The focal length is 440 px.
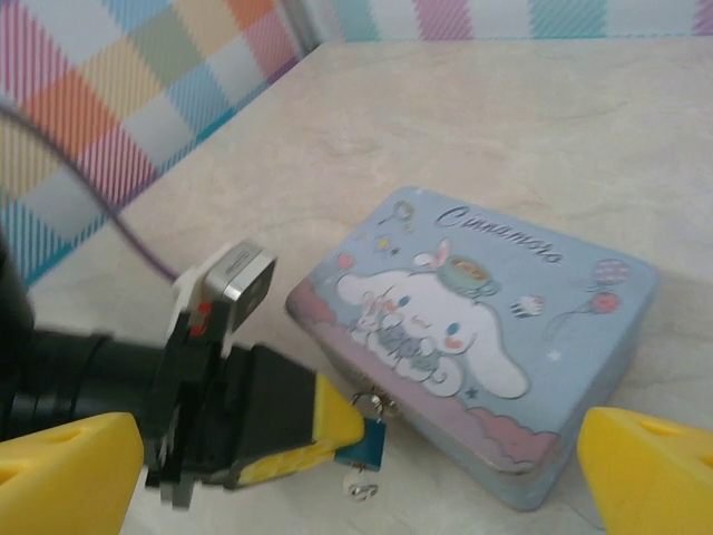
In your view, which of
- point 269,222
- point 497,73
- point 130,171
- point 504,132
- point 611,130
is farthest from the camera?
point 130,171

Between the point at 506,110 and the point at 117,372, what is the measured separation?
0.441 metres

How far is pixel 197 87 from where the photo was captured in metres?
0.722

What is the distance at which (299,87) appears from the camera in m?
0.695

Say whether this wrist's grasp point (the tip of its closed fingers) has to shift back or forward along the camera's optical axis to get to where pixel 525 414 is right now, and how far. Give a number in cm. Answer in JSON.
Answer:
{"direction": "forward", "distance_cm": 9.7}

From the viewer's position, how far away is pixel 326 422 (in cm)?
21.0

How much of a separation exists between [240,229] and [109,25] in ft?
1.251

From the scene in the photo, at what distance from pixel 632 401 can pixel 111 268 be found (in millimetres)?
542

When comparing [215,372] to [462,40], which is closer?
[215,372]

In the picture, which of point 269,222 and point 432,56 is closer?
point 269,222

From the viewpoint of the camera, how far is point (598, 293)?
0.213 metres

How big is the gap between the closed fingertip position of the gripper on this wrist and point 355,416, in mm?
143

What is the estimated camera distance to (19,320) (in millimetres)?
160

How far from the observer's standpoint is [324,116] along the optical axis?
60.0 centimetres

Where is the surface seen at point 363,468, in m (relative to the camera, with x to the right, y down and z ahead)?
(0.006, 0.104, 0.228)

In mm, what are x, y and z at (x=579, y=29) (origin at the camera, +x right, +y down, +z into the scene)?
(274, -287, 520)

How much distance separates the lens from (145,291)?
478 millimetres

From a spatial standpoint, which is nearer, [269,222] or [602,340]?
[602,340]

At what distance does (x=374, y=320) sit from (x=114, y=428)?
17.6cm

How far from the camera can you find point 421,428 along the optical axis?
238 millimetres

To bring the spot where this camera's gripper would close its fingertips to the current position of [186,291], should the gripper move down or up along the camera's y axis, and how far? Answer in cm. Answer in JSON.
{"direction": "up", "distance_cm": 2.3}

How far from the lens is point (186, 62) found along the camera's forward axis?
2.285ft

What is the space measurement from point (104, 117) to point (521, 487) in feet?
2.298

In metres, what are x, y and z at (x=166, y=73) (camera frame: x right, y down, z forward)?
(-0.289, -0.307, 0.680)

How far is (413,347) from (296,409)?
6.8cm

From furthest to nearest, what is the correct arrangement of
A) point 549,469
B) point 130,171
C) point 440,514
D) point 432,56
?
point 130,171
point 432,56
point 440,514
point 549,469

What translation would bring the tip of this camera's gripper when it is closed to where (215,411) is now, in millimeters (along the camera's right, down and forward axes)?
(-64, 31, 110)
